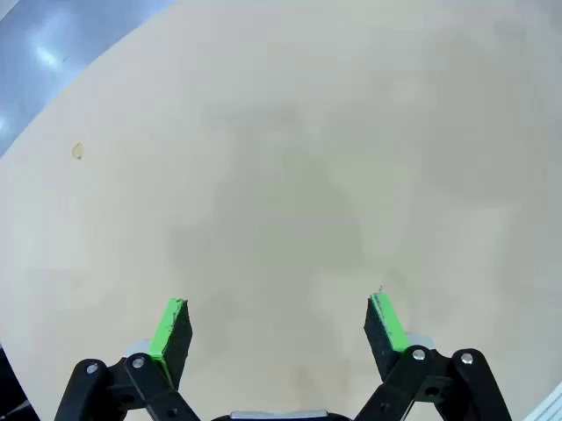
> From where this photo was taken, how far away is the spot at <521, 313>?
around 22.5 cm
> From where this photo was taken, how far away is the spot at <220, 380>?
around 24.7 cm
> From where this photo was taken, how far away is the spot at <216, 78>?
around 28.1 cm
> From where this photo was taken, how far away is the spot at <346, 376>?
around 23.8 cm
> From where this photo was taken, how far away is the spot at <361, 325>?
around 24.2 cm
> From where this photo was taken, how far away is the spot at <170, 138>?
around 27.8 cm
